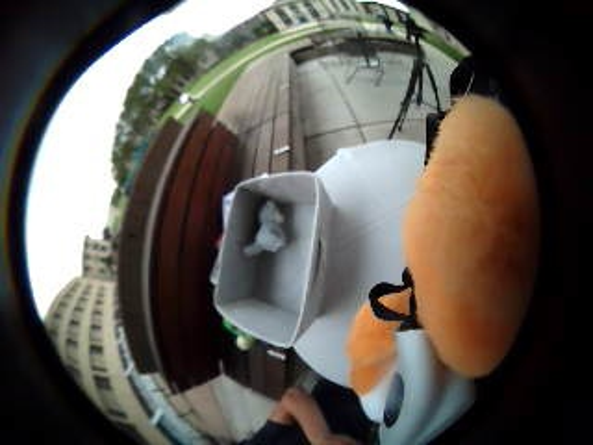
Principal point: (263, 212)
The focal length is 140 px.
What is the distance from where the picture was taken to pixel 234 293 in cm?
40.2

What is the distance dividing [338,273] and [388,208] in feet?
0.69

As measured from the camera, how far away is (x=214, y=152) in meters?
1.25

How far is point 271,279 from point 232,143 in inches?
56.60

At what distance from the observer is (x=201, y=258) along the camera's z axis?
1.01 metres

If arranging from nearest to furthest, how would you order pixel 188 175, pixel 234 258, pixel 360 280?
pixel 360 280 < pixel 234 258 < pixel 188 175

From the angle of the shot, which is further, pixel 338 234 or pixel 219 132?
pixel 219 132

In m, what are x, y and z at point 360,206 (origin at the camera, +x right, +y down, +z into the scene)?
(0.257, -0.016, 0.336)

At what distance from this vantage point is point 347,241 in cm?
33.2

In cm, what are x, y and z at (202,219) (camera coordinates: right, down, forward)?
(-47.8, 5.4, 108.4)

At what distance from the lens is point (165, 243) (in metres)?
0.85

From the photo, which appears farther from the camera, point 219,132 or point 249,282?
point 219,132

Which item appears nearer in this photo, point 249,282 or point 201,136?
point 249,282

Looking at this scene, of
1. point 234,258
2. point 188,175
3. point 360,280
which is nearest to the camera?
point 360,280

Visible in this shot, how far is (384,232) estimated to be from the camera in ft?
0.94

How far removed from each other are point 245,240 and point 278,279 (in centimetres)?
16.1

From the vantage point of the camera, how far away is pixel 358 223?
32.8 cm

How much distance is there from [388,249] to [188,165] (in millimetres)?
1292

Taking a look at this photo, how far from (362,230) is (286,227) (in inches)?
8.89

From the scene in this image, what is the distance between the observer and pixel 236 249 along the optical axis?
0.42 meters

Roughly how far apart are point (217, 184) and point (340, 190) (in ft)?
3.53

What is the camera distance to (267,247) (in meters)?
0.41

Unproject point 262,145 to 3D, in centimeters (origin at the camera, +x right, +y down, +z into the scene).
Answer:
(-1.0, -60.1, 120.8)
